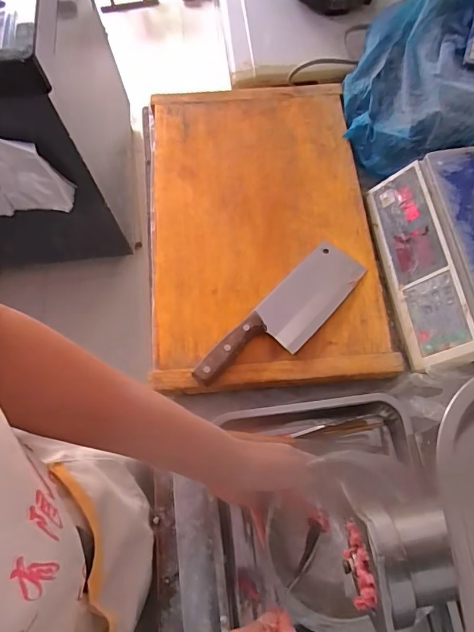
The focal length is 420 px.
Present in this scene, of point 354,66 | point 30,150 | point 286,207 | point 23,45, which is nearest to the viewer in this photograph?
point 286,207

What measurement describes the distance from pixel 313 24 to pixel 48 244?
1.051 metres

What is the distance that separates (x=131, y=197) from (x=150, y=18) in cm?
112.1

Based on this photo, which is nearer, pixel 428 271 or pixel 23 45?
pixel 428 271

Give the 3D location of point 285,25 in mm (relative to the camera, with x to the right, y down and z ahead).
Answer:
(124, -714, 1060)

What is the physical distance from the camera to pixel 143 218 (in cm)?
196.0

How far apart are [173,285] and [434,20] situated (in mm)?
626

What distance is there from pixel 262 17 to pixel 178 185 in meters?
0.690

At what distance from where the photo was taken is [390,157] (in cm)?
73.1

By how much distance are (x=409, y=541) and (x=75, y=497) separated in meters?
0.308

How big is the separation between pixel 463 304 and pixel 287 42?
0.870 meters

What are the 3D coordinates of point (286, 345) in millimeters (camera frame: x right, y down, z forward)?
(73, 44, 602)

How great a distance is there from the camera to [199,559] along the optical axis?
0.527 m

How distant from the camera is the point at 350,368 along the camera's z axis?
1.946ft

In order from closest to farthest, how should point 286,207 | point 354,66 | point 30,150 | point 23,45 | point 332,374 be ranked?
point 332,374, point 286,207, point 354,66, point 23,45, point 30,150

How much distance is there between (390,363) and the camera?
0.591 meters

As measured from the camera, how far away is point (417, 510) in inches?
12.45

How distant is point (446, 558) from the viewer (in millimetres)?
290

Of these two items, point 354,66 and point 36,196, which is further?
point 36,196

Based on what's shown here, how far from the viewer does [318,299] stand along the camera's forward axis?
0.637 meters

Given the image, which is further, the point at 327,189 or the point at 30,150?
the point at 30,150

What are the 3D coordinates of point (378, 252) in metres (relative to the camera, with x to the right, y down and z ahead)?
(0.244, -0.107, 0.705)

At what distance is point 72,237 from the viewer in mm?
1451
